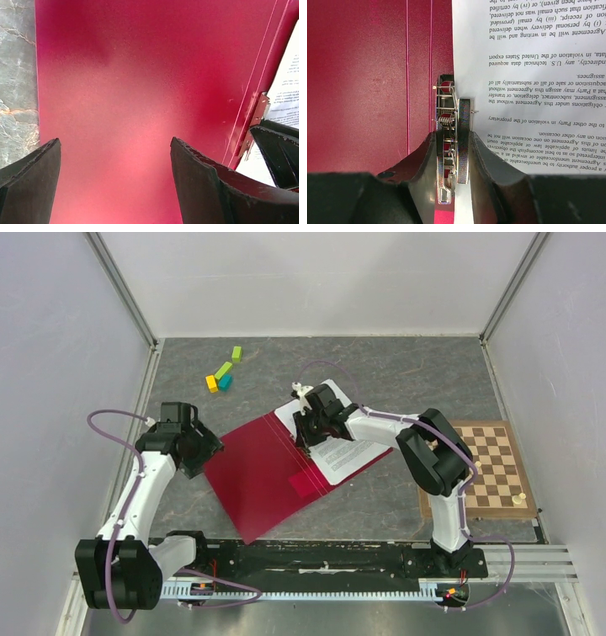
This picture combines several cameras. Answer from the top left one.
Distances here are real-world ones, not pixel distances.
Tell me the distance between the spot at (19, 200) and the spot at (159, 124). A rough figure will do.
0.20 m

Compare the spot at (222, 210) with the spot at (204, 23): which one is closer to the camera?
the spot at (222, 210)

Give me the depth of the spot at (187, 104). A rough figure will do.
0.27 m

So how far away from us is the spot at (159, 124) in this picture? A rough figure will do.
0.27 m

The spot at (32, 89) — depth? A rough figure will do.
0.20 m

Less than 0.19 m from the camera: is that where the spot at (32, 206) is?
yes

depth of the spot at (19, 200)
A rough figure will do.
0.08 m

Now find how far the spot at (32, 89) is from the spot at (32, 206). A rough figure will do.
0.14 m

